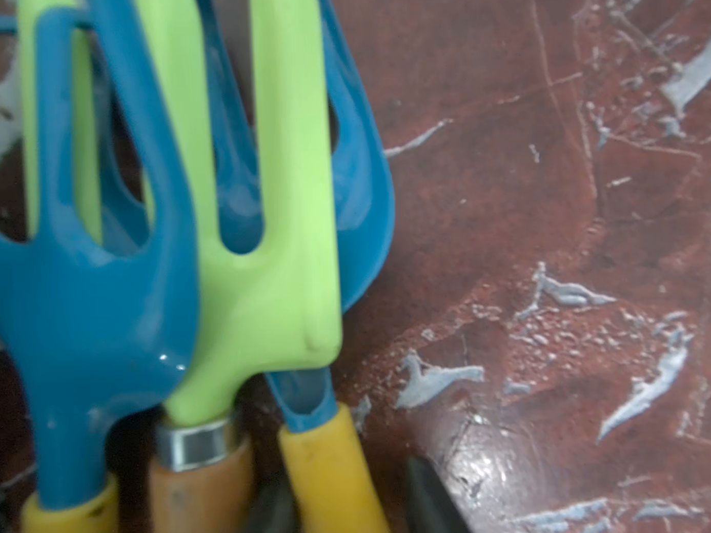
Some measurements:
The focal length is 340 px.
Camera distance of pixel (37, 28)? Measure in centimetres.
7.5 centimetres.
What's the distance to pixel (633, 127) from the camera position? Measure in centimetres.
9.7 centimetres.
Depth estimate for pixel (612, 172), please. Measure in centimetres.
9.7 centimetres.
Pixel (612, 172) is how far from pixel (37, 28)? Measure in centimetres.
14.4 centimetres.
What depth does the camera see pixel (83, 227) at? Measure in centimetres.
7.3 centimetres.
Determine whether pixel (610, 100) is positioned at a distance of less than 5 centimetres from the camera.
No.
